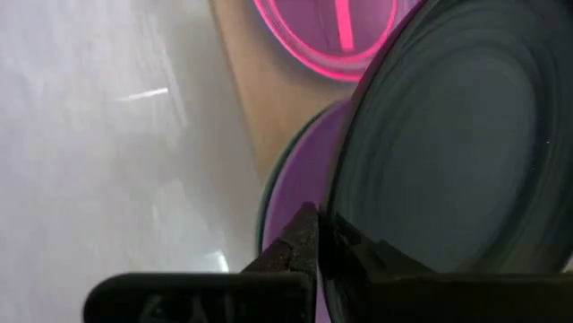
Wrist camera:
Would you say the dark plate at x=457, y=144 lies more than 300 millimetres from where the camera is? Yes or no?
No

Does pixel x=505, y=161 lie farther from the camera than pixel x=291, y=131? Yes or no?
No

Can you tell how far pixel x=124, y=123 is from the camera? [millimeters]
297

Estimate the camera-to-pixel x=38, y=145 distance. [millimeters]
267

